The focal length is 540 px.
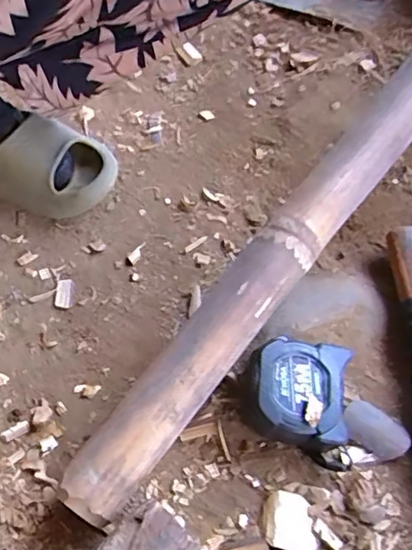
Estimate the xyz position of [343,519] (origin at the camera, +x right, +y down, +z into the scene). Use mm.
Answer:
(106, 189, 405)

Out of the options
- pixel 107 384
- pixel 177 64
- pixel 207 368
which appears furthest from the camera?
pixel 177 64

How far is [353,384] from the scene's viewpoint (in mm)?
472

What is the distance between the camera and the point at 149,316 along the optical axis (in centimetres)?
49.5

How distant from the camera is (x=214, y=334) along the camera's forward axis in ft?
1.328

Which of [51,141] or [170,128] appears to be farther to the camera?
[170,128]

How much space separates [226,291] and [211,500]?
16.4 cm

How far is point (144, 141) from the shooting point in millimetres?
630

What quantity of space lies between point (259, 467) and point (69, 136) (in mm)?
375

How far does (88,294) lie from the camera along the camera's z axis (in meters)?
0.503

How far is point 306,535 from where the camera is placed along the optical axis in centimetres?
39.0

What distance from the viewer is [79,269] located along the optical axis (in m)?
0.518

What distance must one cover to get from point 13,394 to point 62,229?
0.183 m

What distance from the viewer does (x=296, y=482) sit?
41.7 cm

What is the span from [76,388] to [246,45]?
0.510m

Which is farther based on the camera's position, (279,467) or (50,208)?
(50,208)

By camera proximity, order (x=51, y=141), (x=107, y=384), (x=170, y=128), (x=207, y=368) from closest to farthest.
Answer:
(x=207, y=368) < (x=107, y=384) < (x=51, y=141) < (x=170, y=128)

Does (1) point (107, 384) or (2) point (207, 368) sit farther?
(1) point (107, 384)

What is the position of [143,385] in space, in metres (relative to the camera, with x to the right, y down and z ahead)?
(-0.047, 0.084, 0.396)

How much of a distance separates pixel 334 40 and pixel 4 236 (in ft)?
1.537

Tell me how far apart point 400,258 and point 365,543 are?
9.88 inches

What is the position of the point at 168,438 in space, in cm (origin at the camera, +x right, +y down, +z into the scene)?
(-2.7, 11.9, 38.0)

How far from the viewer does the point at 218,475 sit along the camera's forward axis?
416mm
